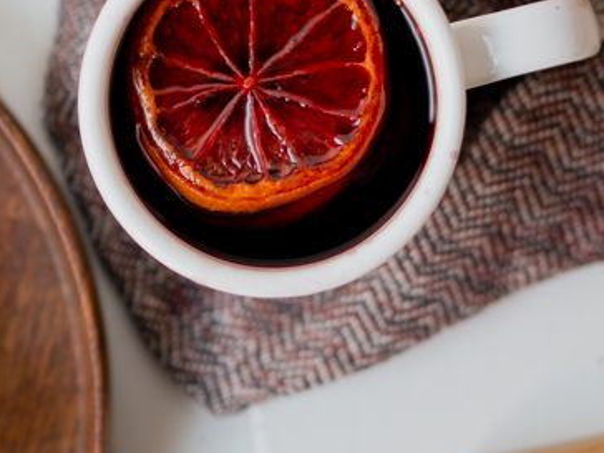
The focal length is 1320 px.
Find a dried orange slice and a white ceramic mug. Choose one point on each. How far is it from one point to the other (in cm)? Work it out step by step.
Dried orange slice: pixel (258, 78), depth: about 29.4 cm
White ceramic mug: pixel (445, 72), depth: about 27.9 cm
Gap across the image: about 4.0 cm
Depth gap = 29.4 - 27.9 = 1.5 cm
Distance = sqrt(gap across the image^2 + depth gap^2) = sqrt(4.0^2 + 1.5^2) = 4.3 cm
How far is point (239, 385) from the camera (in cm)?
37.0
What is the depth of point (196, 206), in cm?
30.2
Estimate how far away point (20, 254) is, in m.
0.354
